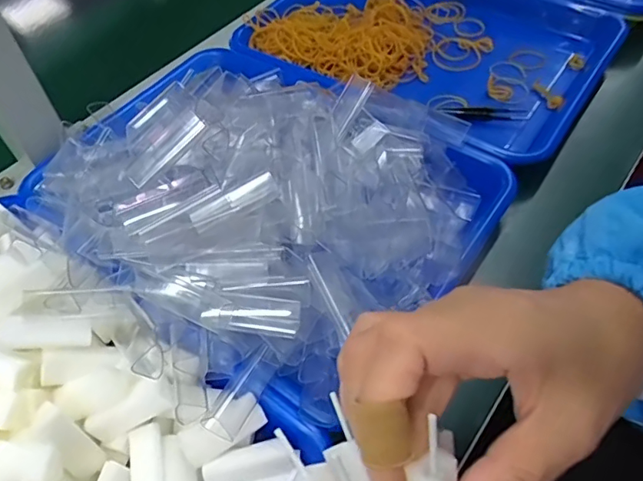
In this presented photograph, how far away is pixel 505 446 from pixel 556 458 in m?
0.017

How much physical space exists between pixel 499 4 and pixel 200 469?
0.535 metres

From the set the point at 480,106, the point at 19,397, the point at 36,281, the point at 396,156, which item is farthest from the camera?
the point at 480,106

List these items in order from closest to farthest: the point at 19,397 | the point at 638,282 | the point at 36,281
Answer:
the point at 638,282 → the point at 19,397 → the point at 36,281

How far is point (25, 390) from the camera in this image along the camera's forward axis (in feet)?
0.832

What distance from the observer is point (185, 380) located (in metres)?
0.289

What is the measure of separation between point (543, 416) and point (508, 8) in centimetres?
48.9

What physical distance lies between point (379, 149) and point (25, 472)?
11.21 inches

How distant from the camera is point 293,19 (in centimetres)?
52.7

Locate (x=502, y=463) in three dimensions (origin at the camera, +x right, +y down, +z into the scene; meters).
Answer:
(0.061, 0.076, 0.175)

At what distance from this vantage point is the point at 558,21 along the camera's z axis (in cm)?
52.7

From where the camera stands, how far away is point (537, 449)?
0.587 ft

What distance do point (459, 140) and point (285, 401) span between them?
0.247 metres

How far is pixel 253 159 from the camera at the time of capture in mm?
330

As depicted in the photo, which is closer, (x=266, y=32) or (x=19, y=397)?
(x=19, y=397)

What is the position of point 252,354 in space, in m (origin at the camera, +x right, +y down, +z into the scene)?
(-0.041, 0.067, 0.294)

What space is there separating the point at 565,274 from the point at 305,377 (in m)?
0.146

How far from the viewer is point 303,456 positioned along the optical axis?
277 mm

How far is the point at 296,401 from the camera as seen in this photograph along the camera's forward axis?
28.7cm

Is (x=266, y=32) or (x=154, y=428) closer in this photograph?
(x=154, y=428)

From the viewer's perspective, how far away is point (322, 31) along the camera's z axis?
20.26 inches

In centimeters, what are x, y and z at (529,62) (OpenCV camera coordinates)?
(20.2, -17.5, 49.9)

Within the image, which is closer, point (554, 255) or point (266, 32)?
point (554, 255)
